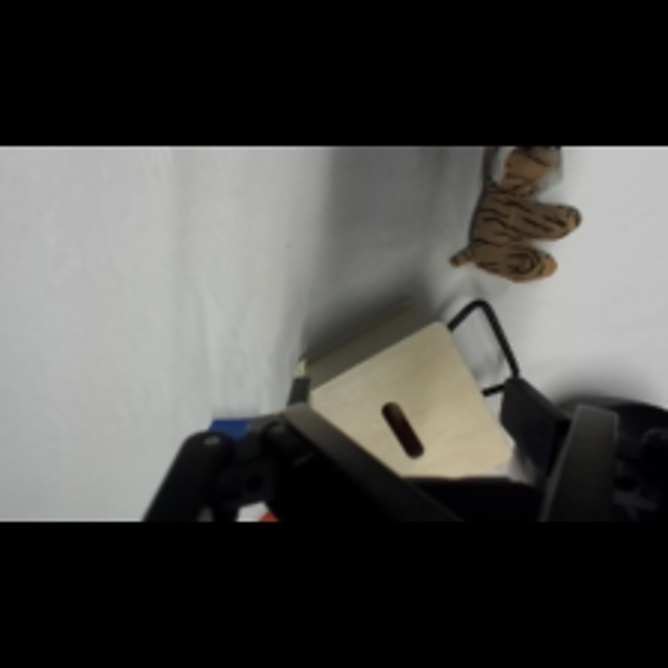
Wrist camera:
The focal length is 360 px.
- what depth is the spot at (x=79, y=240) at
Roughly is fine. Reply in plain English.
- Depth: 39 centimeters.
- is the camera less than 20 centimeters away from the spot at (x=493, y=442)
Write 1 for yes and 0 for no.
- 0
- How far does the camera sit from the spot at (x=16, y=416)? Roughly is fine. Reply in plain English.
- Roughly 44 centimeters.
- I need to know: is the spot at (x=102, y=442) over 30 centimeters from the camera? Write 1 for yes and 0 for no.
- 1
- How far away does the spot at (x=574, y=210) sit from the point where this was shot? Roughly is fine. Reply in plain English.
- I'd estimate 34 centimeters.
